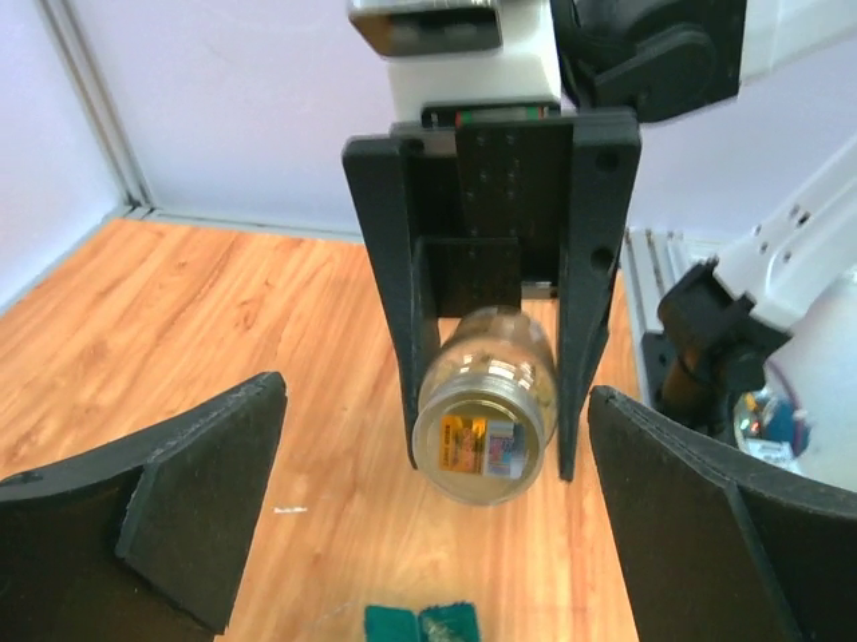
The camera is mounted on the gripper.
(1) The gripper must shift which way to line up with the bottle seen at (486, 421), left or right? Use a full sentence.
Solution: Compared with the jaws, the bottle seen at (486, 421) is off to the right.
